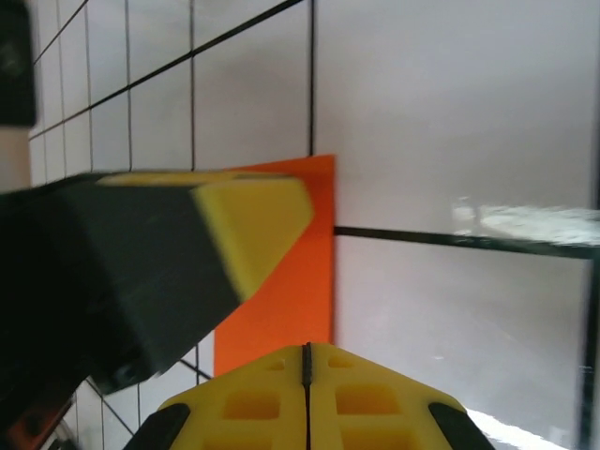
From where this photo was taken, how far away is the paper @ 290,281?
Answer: 0.174 m
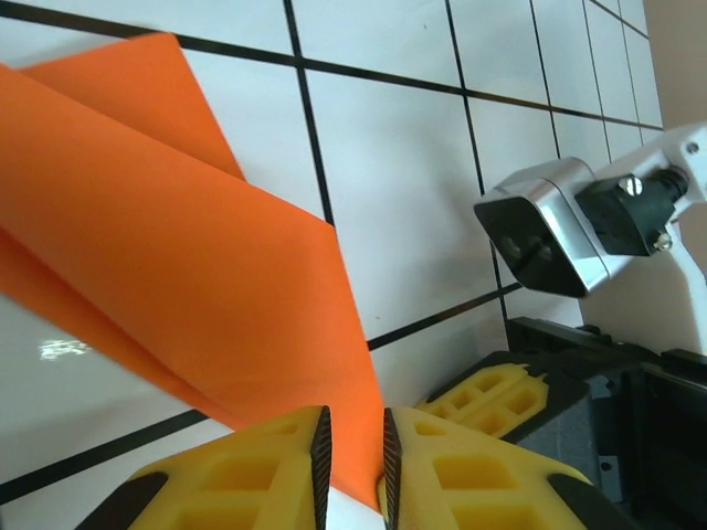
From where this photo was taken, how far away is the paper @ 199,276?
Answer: 0.112 m
